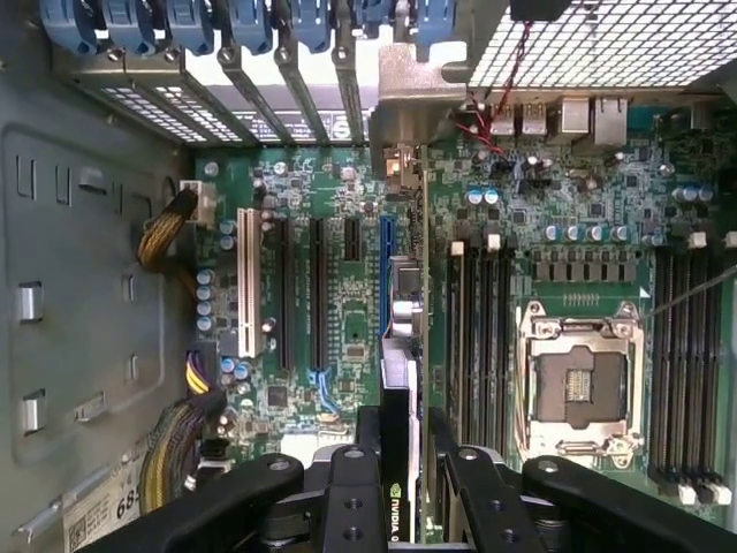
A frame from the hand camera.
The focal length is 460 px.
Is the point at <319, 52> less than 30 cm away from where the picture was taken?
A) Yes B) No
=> A) Yes
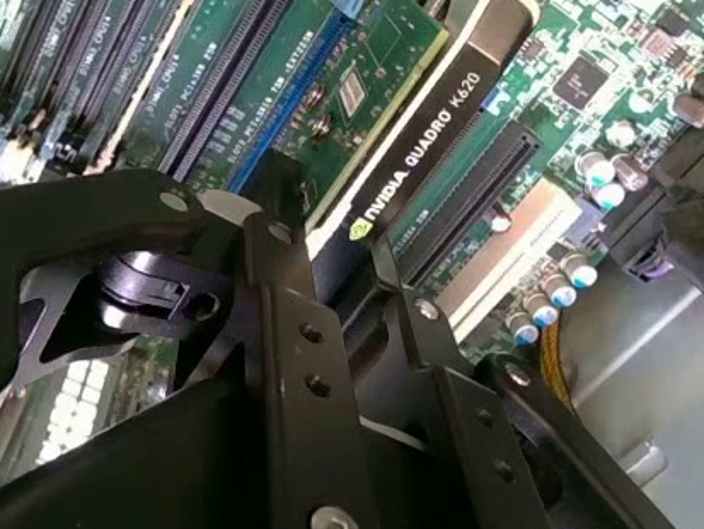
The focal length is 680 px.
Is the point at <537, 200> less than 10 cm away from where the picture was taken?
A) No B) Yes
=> A) No
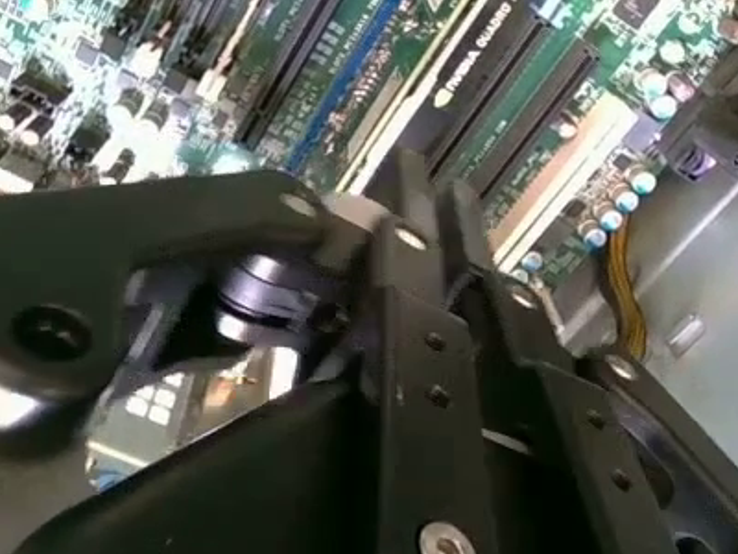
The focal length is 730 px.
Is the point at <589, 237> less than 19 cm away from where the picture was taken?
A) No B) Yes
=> A) No
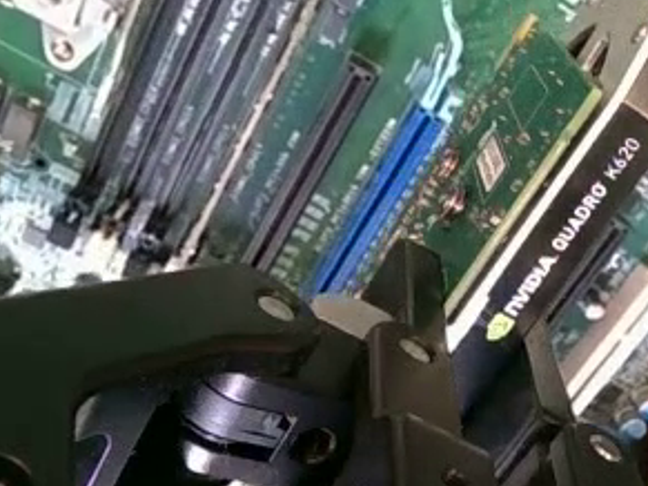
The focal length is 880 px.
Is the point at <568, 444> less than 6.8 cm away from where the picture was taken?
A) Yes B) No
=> B) No
